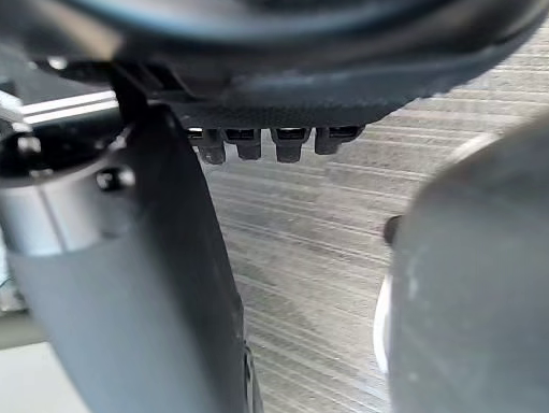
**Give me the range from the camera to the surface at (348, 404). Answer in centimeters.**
Estimated at 56.4 cm.

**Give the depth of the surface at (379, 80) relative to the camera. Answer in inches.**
I'd estimate 2.2 in.

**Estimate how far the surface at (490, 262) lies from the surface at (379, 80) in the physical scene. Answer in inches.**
It comes to 3.2 in.

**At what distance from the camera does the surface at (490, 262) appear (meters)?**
Roughly 0.105 m.

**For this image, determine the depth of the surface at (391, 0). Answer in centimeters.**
Around 4.4 cm.

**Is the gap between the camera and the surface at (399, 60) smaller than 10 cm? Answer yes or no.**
yes

